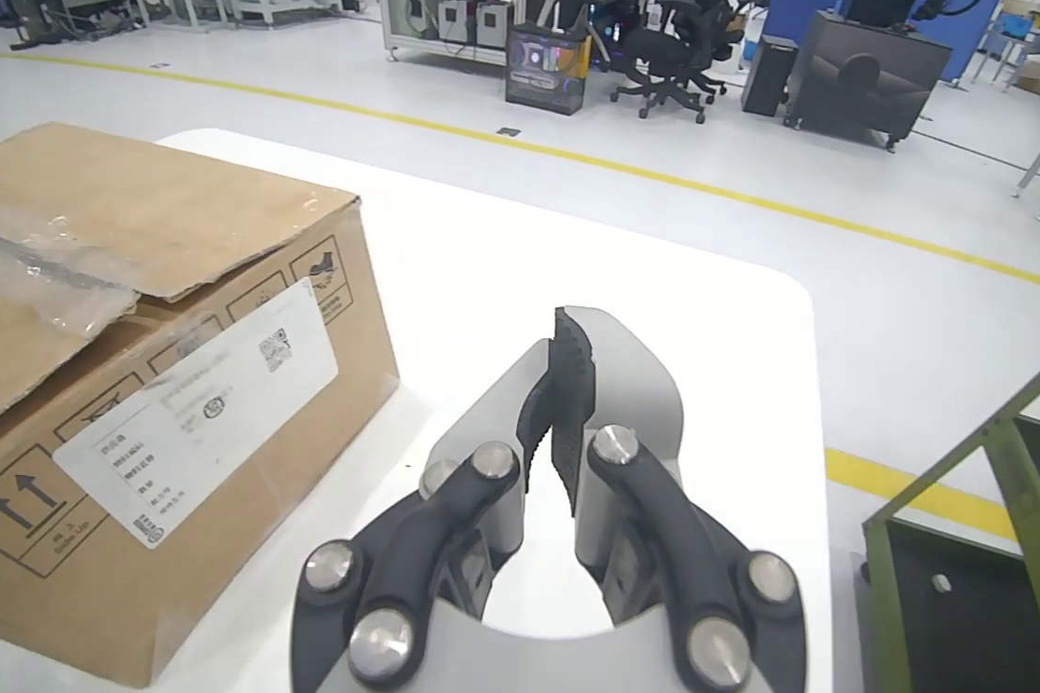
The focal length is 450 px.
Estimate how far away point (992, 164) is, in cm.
310.3
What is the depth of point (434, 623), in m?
0.062
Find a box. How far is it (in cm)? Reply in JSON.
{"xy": [160, 391], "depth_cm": 18.4}
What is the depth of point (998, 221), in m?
2.424
